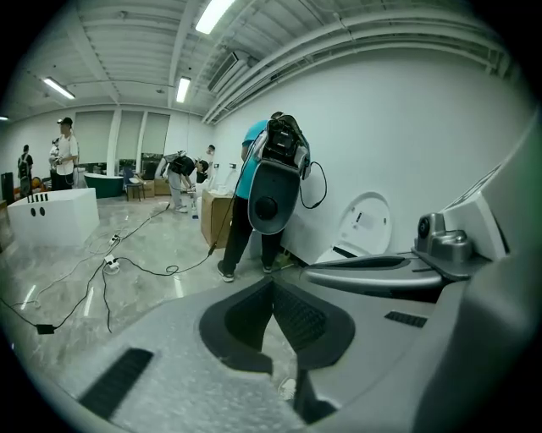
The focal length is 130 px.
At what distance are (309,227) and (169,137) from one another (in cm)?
445.9

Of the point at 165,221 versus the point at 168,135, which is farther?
the point at 168,135

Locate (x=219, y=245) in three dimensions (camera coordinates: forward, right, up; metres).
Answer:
(1.460, -0.629, -0.383)

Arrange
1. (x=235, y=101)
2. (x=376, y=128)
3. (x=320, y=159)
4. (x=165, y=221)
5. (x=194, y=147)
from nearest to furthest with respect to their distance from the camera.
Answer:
(x=376, y=128), (x=320, y=159), (x=165, y=221), (x=235, y=101), (x=194, y=147)

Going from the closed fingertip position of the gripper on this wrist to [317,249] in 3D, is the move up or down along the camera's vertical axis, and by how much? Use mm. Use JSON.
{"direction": "down", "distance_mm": 321}

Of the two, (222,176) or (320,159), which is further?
(222,176)

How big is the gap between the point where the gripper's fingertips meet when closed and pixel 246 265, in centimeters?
130.7

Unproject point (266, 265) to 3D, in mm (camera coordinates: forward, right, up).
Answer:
(1224, -55, -511)

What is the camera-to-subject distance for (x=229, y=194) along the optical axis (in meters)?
1.47

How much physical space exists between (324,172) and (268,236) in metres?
0.81

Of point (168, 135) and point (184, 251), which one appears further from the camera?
point (168, 135)

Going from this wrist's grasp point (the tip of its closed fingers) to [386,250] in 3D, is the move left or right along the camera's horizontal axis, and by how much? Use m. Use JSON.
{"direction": "right", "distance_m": 0.875}

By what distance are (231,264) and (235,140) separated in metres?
2.54

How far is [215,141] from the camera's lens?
138.14 inches

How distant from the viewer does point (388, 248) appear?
76.2 centimetres

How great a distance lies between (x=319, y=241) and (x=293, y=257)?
0.43 metres

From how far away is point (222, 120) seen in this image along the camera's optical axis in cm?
318.4

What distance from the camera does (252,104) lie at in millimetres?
2045

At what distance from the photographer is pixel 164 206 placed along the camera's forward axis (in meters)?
2.30

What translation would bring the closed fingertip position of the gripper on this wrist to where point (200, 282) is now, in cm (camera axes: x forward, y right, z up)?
(82.6, -61.9, -52.9)

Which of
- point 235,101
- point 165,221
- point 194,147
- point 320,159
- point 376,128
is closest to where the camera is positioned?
point 376,128

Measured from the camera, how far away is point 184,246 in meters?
1.33

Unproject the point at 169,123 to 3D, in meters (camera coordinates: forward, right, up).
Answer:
(2.706, -3.017, 2.678)

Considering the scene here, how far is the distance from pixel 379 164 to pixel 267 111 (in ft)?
6.06

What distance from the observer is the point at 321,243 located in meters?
1.23

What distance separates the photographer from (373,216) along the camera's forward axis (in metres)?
0.82

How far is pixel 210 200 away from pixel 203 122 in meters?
3.83
